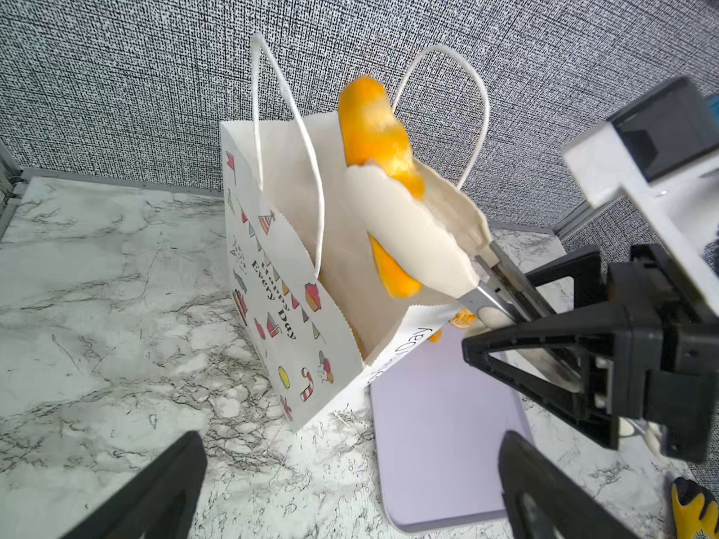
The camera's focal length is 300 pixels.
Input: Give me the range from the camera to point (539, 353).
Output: 173 mm
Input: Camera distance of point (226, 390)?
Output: 381 mm
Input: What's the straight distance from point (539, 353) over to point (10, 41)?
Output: 622 mm
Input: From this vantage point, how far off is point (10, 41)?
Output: 350 mm
